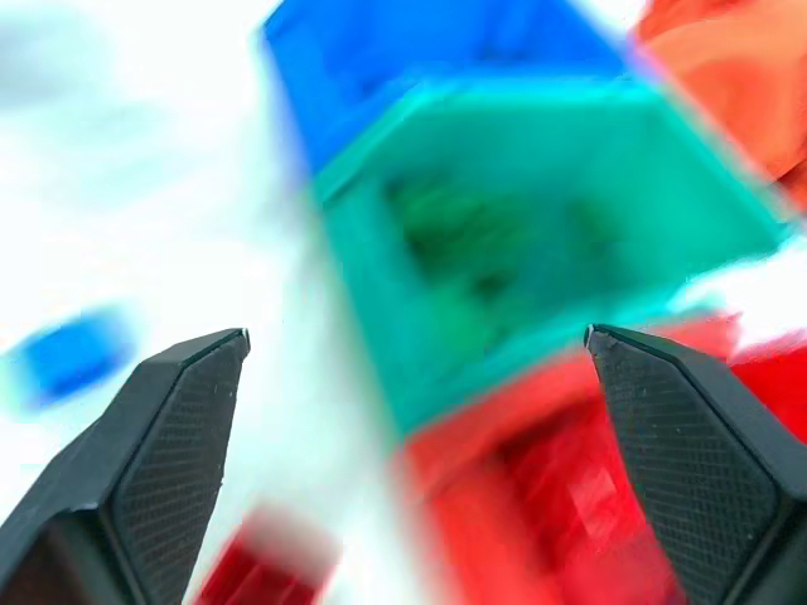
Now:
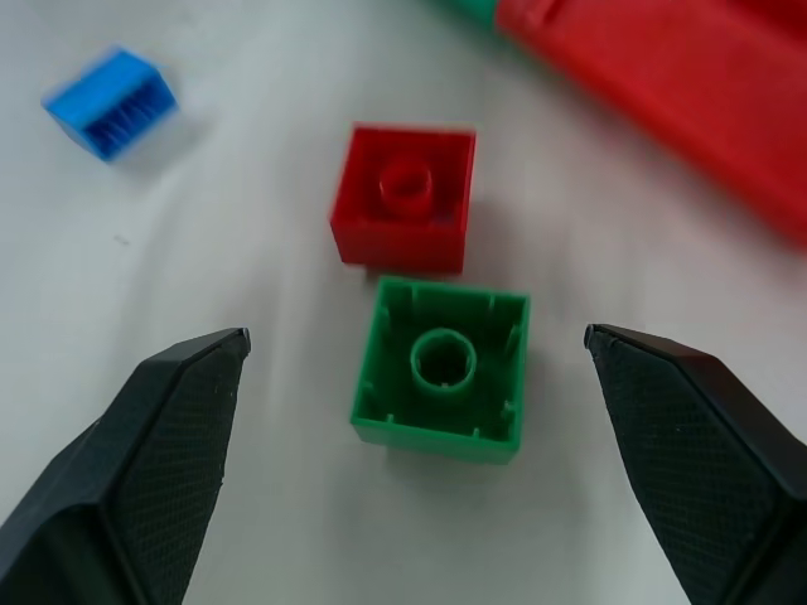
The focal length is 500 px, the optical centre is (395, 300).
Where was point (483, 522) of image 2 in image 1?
out of view
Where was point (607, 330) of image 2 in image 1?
on the gripper
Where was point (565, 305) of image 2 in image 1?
out of view
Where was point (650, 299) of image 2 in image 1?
out of view
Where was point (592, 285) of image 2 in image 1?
out of view
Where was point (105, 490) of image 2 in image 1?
on the gripper
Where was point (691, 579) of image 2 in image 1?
on the gripper
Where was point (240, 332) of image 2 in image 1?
on the gripper
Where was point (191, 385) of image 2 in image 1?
on the gripper
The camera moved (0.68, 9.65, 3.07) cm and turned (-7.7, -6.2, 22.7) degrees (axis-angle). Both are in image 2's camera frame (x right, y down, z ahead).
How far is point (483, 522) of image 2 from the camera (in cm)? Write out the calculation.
In image 1: out of view, so can't triangulate
Depth by eye ≈ 10.5 cm
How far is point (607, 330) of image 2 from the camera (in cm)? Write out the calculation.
In image 1: it moves with the camera, so can't triangulate
Depth by eye ≈ 9.7 cm
